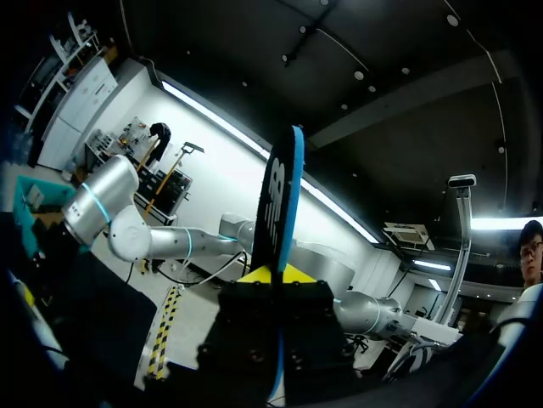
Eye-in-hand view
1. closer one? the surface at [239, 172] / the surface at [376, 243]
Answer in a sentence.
Of the surface at [239, 172] and the surface at [376, 243], the shallower in depth is the surface at [239, 172].
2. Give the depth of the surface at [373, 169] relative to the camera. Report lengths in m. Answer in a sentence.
As far as I can tell, the surface at [373, 169] is 3.09 m from the camera.
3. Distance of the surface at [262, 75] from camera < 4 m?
Yes.
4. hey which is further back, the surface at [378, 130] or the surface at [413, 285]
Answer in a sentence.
Comparing the surface at [378, 130] with the surface at [413, 285], the object at greater depth is the surface at [413, 285].
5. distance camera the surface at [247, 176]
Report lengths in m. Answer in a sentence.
Measured from the camera, the surface at [247, 176] is 3.22 m away.
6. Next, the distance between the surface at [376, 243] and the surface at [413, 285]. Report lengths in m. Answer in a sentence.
The 3D distance between the surface at [376, 243] and the surface at [413, 285] comes to 3.87 m.
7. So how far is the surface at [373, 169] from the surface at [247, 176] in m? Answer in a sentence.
The distance from the surface at [373, 169] to the surface at [247, 176] is 2.44 m.
